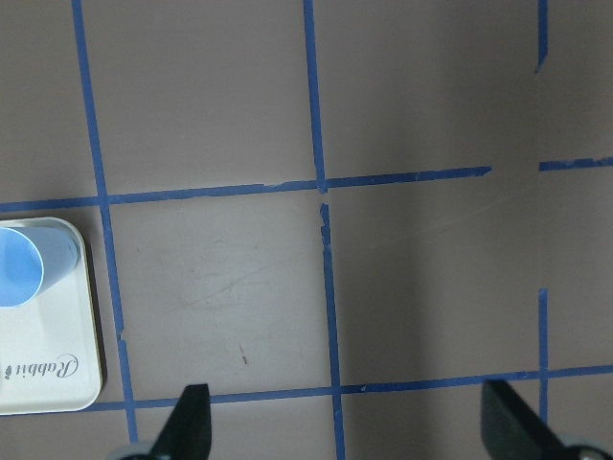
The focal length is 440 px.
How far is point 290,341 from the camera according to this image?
0.509 metres

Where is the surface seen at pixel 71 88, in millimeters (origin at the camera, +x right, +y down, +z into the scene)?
(-253, -152, 471)

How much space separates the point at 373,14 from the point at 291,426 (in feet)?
1.535

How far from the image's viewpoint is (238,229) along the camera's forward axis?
0.492 meters

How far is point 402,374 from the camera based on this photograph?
1.689 ft

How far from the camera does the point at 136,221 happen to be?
1.608 feet

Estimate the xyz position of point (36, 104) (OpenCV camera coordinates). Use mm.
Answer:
(-291, -136, 473)

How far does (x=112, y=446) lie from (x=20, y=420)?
0.112 meters

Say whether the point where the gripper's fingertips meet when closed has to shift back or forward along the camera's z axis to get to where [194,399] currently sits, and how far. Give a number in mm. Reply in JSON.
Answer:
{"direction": "back", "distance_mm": 27}

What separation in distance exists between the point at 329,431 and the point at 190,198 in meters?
0.315

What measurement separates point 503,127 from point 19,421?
0.645m

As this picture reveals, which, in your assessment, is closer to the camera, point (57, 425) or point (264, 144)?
point (264, 144)

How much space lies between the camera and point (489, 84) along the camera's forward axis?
0.473 meters

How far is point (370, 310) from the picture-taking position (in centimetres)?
50.5

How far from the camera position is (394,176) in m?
0.485

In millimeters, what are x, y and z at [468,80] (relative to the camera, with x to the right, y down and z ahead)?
(170, -160, 472)

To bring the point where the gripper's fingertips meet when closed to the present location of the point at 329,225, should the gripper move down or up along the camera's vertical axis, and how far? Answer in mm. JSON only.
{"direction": "up", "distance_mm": 64}

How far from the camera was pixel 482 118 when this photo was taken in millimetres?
477

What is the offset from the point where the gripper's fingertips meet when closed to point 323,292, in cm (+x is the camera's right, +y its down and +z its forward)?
(0.3, 1.1, 34.2)

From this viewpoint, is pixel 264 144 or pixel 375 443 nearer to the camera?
pixel 264 144

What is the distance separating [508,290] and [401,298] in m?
0.120

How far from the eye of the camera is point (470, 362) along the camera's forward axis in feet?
1.684

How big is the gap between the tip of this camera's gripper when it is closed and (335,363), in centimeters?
36.6

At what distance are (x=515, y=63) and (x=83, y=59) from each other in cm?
45.7
